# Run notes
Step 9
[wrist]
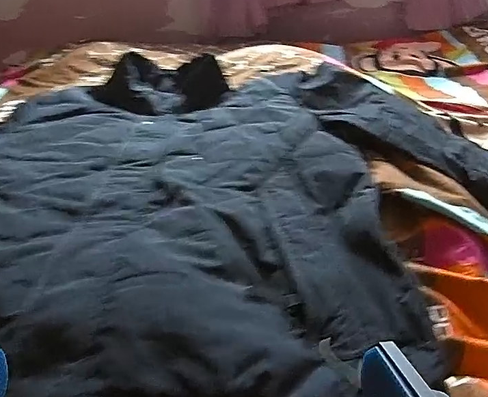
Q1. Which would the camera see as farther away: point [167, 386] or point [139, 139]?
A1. point [139, 139]

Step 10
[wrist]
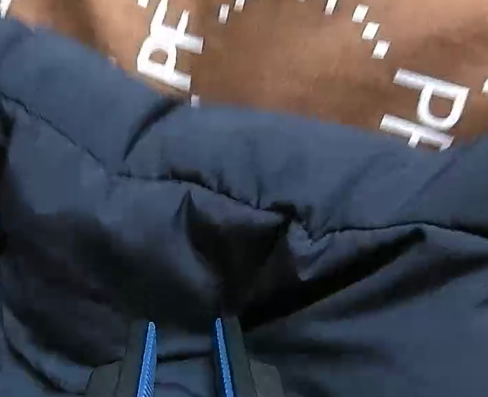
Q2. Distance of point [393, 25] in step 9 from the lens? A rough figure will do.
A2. 1539 millimeters

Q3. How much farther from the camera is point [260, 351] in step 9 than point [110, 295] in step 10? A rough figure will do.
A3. 131 millimeters

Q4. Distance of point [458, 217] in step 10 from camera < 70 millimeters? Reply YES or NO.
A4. NO

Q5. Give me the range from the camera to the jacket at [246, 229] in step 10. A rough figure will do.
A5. 106 millimeters

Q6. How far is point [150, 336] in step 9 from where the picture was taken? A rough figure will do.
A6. 241 millimeters

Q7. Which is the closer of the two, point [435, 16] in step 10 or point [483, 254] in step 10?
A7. point [483, 254] in step 10

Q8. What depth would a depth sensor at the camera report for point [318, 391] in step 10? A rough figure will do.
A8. 100 millimeters

